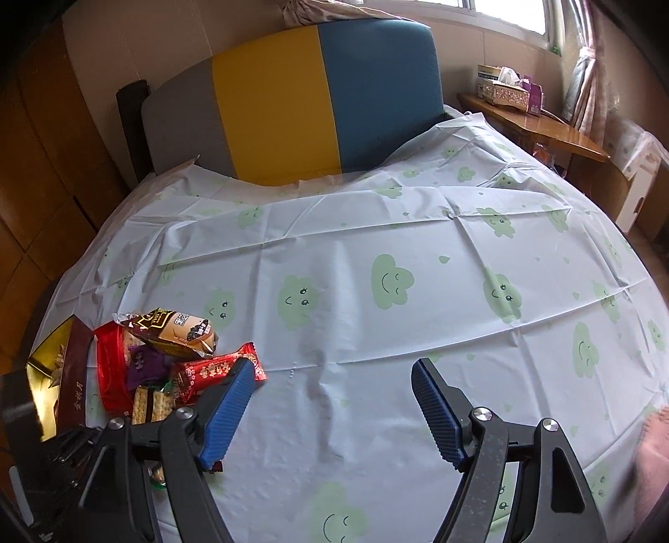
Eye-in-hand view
Question: the surface at (402,450) vs the surface at (377,151), which is further away
Answer: surface at (377,151)

Question: Camera-to-surface at (247,438) range? Measure in millimeters.
Answer: 182

Question: If I drew a straight line from the surface at (247,438) to the surface at (122,221), how long would it be? Measure in millimeters.
Answer: 704

